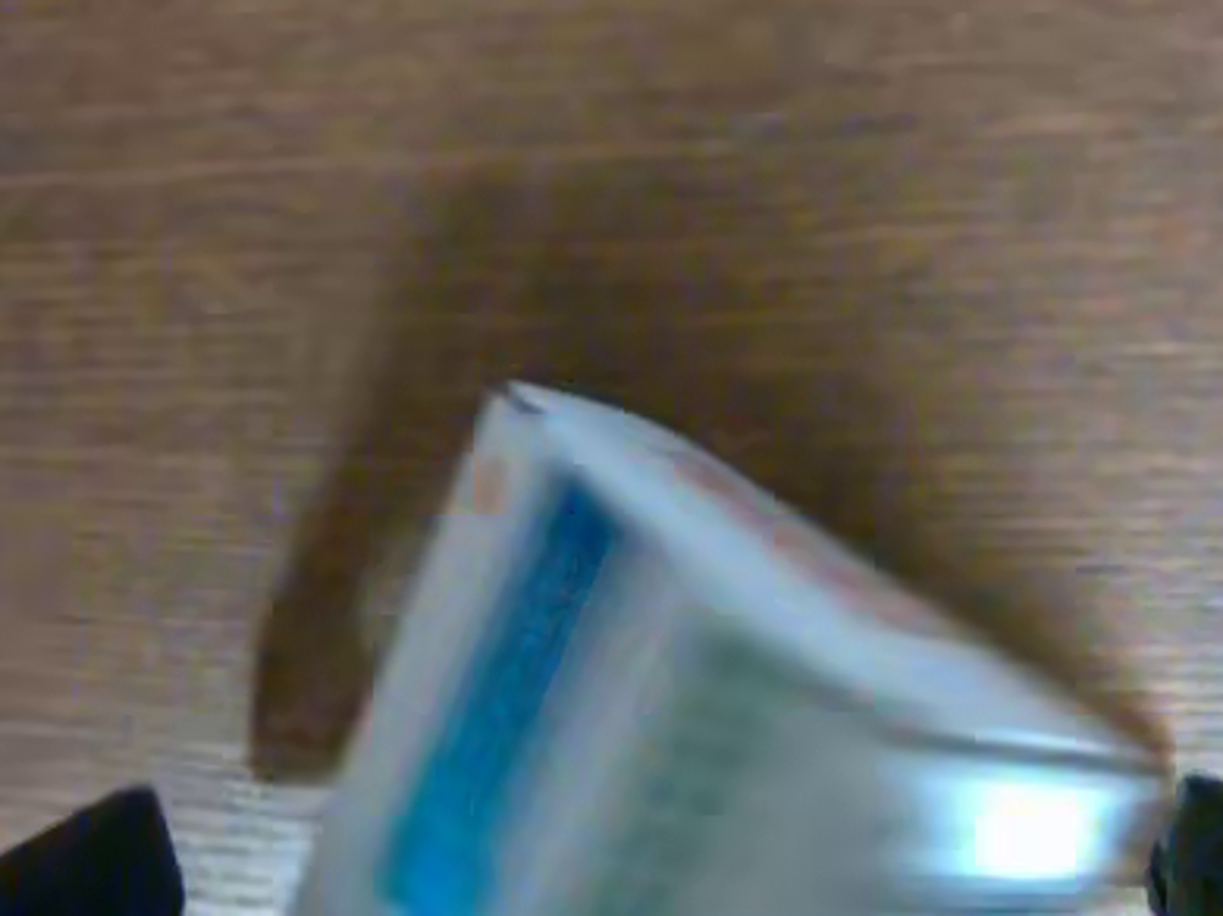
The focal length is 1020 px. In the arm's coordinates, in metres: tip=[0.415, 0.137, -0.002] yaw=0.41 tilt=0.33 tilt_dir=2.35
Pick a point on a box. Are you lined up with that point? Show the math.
Box: at (675, 760)
Where the gripper would land: (667, 839)
Offset right in the image ≈ 0.003 m
Offset up in the image ≈ 0.015 m
Image right, in the arm's axes = (cos(yaw), sin(yaw)) = (cos(0.41), sin(0.41)) = (0.917, 0.399)
Image up, in the arm's axes = (-sin(yaw), cos(yaw)) = (-0.399, 0.917)
Move = offset right · image right + offset up · image up = 0.003 · (0.917, 0.399) + 0.015 · (-0.399, 0.917) = (-0.003, 0.015) m
Goal = tip + move = (0.415, 0.137) + (-0.003, 0.015) = (0.412, 0.152) m
Distance to move = √((-0.003)² + 0.015²) = 0.015 m
Lined up (within 0.02 m)? 0.015 < 0.02, so yes
